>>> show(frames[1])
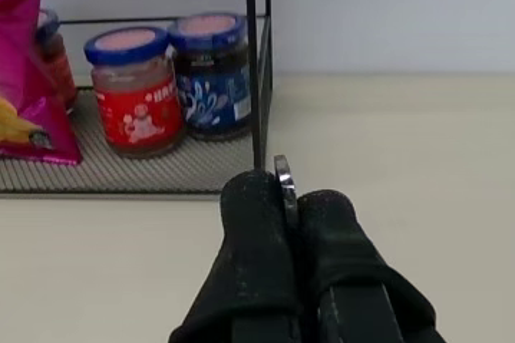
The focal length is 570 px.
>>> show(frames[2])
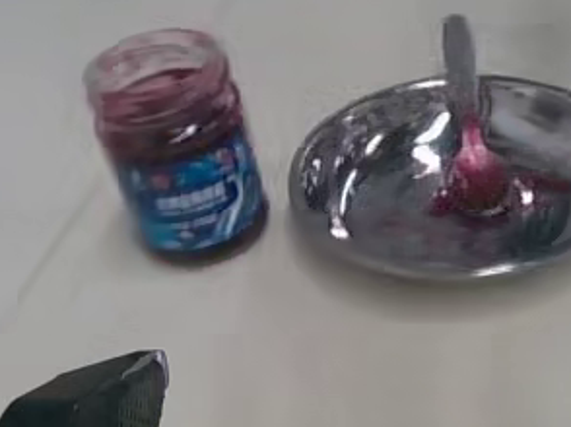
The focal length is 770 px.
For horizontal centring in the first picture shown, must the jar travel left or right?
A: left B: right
B: right
